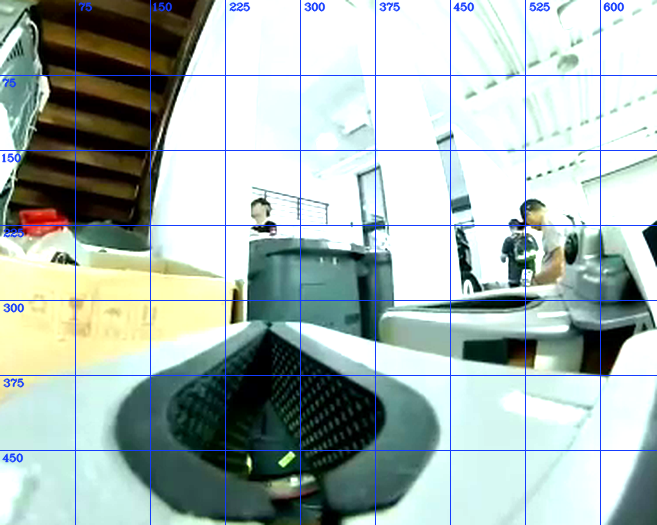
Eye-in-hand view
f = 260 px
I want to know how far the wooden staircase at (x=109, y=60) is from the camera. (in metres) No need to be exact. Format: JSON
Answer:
{"result_m": 0.9}
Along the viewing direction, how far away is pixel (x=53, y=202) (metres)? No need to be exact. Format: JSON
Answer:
{"result_m": 1.4}
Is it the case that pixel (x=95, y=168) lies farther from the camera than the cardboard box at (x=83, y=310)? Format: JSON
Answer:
{"result": true}
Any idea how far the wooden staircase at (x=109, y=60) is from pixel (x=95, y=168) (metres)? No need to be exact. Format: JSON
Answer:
{"result_m": 0.9}
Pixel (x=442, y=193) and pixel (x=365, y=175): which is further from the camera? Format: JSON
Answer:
{"result": "pixel (x=365, y=175)"}
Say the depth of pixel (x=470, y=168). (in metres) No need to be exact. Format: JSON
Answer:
{"result_m": 5.6}
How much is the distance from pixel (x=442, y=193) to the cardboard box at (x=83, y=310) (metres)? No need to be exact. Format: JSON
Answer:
{"result_m": 1.4}
